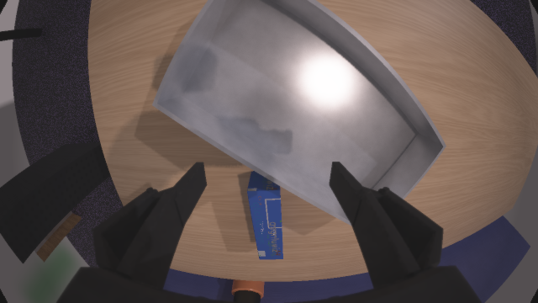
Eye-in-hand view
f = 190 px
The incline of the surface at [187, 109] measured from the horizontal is 90°.
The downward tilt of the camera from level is 67°.
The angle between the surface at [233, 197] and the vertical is 90°.
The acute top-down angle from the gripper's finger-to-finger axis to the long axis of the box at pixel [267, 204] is 86°.
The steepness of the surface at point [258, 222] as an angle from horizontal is 0°.
